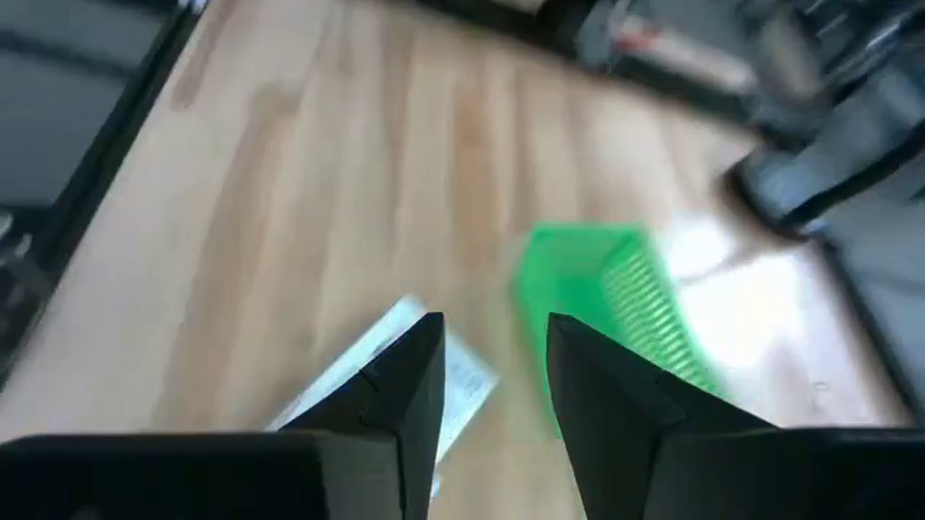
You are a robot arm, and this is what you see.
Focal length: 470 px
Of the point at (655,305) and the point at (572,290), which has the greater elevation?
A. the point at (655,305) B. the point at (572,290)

A

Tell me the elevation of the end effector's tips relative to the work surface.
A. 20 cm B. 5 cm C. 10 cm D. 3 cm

A

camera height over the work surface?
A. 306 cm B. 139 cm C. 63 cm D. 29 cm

D

